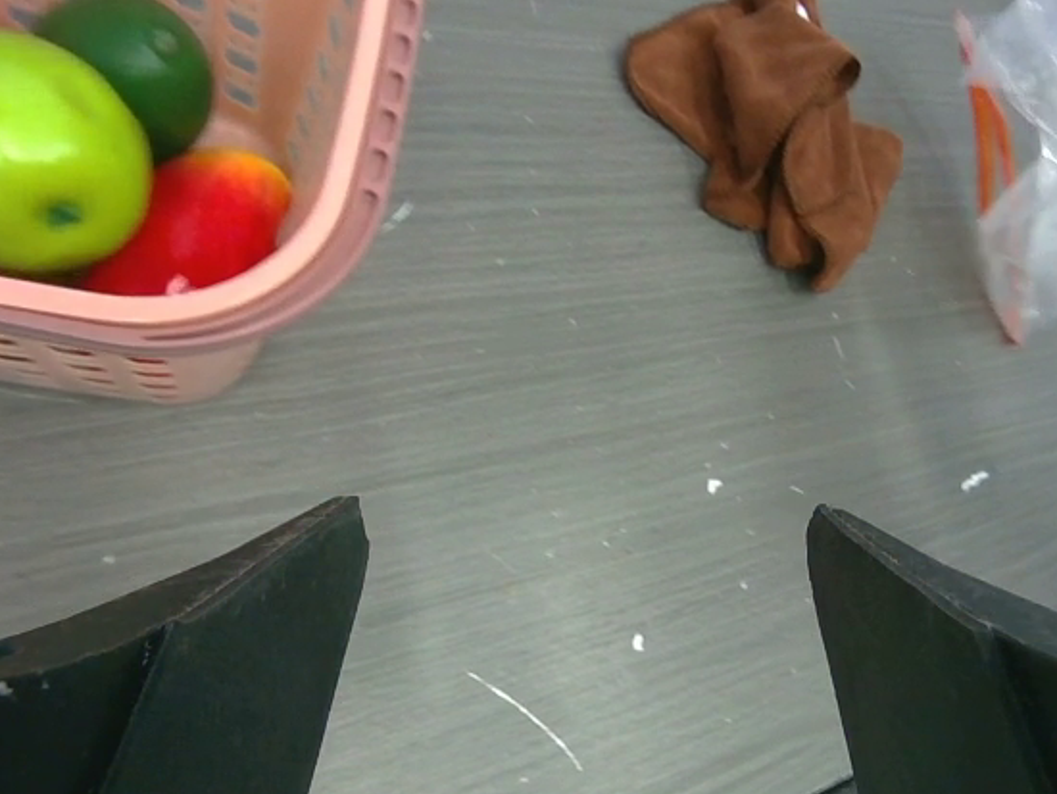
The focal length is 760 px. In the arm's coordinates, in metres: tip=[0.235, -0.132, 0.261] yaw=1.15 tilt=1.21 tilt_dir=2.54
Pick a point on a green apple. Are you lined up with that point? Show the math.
Green apple: at (64, 147)
Spot straight below the gripper: (369, 596)
Gap right in the picture ≈ -0.130 m
Gap up in the picture ≈ 0.131 m
Picture right, in the arm's axes = (cos(yaw), sin(yaw)) = (cos(1.15), sin(1.15)) = (0.408, 0.913)
Picture up, in the arm's axes = (-sin(yaw), cos(yaw)) = (-0.913, 0.408)
Move = gap right × picture right + gap up × picture up = -0.130 × (0.408, 0.913) + 0.131 × (-0.913, 0.408) = (-0.173, -0.065) m
Goal = tip + move = (0.235, -0.132) + (-0.173, -0.065) = (0.062, -0.197) m
Distance to move = √((-0.173)² + (-0.065)²) = 0.185 m
Lined up (within 0.02 m)? 0.185 ≥ 0.02, so no
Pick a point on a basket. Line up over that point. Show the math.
Basket: at (312, 47)
Spot straight below the gripper: (369, 596)
Gap right in the picture ≈ -0.060 m
Gap up in the picture ≈ 0.217 m
Picture right, in the arm's axes = (cos(yaw), sin(yaw)) = (cos(1.15), sin(1.15)) = (0.408, 0.913)
Picture up, in the arm's axes = (-sin(yaw), cos(yaw)) = (-0.913, 0.408)
Move = gap right × picture right + gap up × picture up = -0.060 × (0.408, 0.913) + 0.217 × (-0.913, 0.408) = (-0.223, 0.034) m
Goal = tip + move = (0.235, -0.132) + (-0.223, 0.034) = (0.012, -0.098) m
Distance to move = √((-0.223)² + 0.034²) = 0.226 m
Lined up before moving (within 0.02 m)? 0.226 ≥ 0.02, so no
